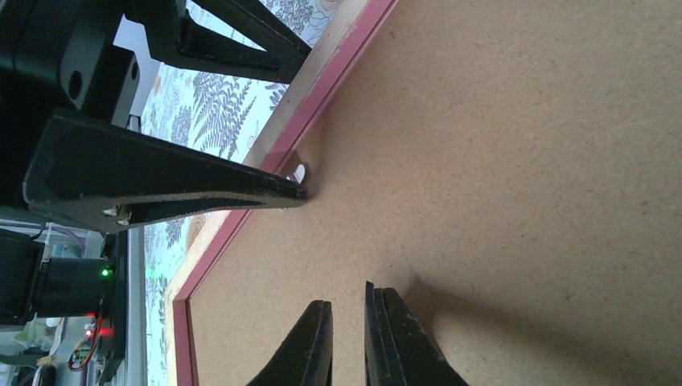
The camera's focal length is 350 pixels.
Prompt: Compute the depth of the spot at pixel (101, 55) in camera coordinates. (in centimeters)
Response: about 12.6 cm

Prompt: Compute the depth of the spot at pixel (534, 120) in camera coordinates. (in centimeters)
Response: about 7.5 cm

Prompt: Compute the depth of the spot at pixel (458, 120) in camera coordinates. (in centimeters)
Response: about 9.1 cm

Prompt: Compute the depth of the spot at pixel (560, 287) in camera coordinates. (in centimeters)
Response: about 6.6 cm

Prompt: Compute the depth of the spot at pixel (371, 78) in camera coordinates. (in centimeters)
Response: about 12.0 cm

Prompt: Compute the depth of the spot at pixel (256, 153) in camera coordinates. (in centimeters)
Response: about 15.9 cm

